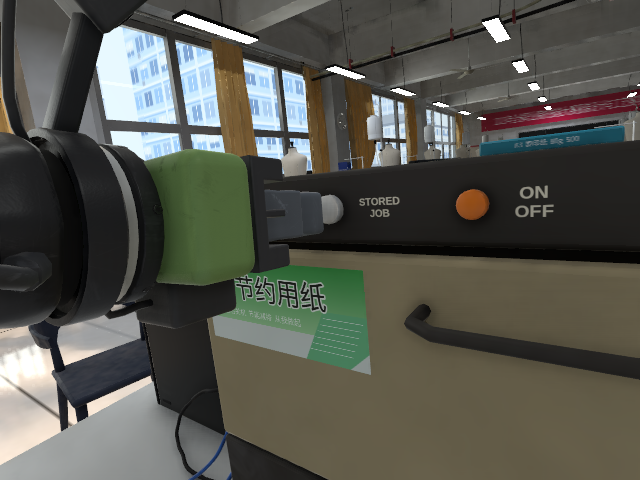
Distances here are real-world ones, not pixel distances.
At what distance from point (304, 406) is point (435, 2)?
28.371ft

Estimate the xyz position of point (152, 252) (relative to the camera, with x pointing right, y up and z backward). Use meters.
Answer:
(-0.060, -0.004, -0.131)

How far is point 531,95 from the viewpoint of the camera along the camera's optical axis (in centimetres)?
1706.3

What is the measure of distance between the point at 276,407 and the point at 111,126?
5.558m

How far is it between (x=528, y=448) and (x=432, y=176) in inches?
6.81

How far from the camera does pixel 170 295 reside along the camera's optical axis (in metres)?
0.153

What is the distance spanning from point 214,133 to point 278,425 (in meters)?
6.485

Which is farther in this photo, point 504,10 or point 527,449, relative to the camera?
point 504,10

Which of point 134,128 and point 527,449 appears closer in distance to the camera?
point 527,449

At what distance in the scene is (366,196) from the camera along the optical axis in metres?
0.264

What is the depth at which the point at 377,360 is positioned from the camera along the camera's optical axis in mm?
265

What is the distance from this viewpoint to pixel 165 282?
0.473 ft

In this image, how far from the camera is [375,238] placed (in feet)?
0.875

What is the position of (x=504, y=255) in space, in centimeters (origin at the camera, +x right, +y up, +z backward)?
(12.0, -1.0, -23.8)

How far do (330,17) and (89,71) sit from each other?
875.8cm

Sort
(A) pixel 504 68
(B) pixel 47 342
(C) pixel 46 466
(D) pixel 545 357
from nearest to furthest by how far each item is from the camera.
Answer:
1. (D) pixel 545 357
2. (C) pixel 46 466
3. (B) pixel 47 342
4. (A) pixel 504 68

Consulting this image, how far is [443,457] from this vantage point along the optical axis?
0.250 meters

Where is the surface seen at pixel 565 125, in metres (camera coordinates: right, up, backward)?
(11.251, 5.248, -16.768)

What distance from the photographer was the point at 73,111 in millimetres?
126

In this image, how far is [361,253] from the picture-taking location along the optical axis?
26.4cm

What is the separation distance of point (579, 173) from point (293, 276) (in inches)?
7.82

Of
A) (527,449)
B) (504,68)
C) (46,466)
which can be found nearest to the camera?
(527,449)
